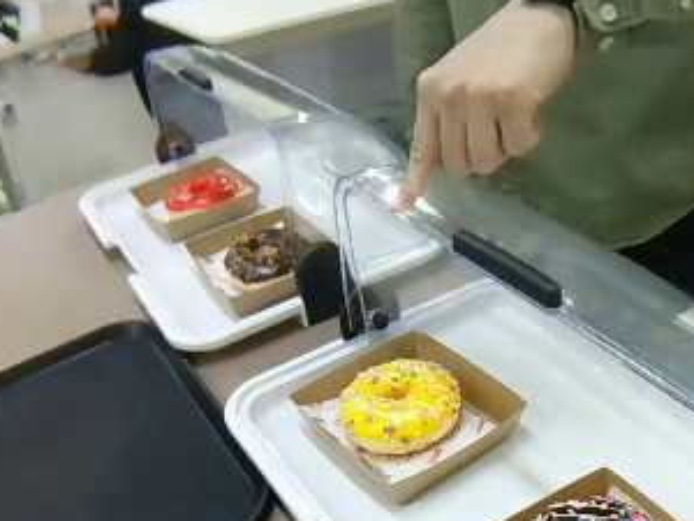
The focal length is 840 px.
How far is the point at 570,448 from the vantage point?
59.7 centimetres

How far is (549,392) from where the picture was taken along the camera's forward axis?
65.7cm

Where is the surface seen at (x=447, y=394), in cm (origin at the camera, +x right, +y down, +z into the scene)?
(7.8, 10.5, 65.1)

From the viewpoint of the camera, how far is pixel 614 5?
1.736ft

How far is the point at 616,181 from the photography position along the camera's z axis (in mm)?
799

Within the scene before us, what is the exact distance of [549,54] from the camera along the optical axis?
529 mm

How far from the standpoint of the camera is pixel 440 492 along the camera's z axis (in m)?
0.60

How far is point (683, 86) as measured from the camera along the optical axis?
2.404 feet

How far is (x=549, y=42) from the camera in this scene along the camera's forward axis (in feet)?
1.74

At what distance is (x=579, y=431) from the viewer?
607 millimetres
